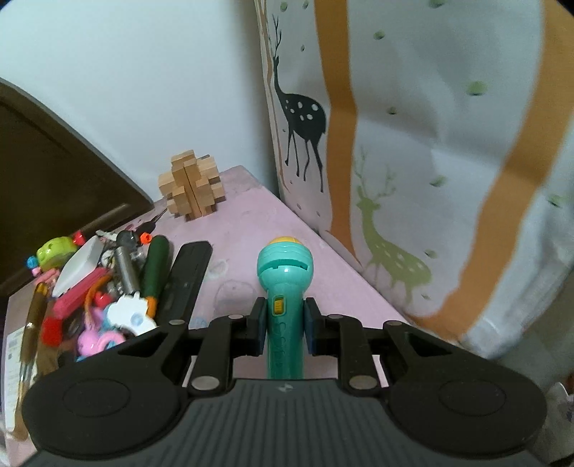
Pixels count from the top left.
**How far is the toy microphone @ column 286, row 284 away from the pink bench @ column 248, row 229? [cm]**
16.1 cm or so.

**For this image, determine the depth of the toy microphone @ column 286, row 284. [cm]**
It's 14.0 cm away.

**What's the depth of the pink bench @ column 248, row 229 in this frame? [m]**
Roughly 0.292 m from the viewpoint.

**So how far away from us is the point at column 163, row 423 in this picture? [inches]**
1.7 in, roughly.

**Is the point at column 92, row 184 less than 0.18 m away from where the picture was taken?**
No.

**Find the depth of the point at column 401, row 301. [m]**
I'd say 0.195 m.

